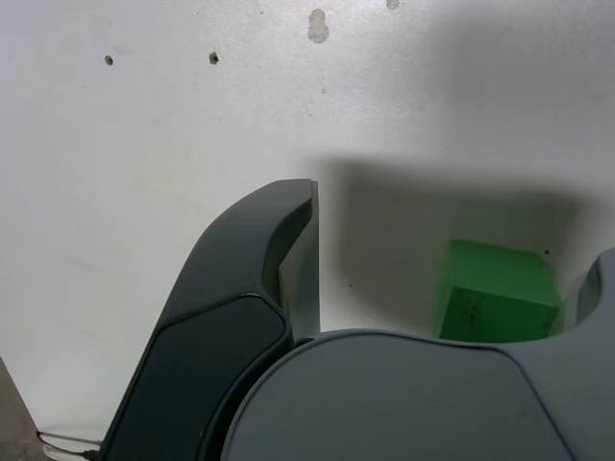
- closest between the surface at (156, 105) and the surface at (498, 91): The surface at (498, 91).
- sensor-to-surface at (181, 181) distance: 0.199 m.
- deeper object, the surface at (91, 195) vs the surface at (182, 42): The surface at (91, 195).
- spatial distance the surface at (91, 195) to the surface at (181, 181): 0.066 m.
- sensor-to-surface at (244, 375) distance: 0.063 m.
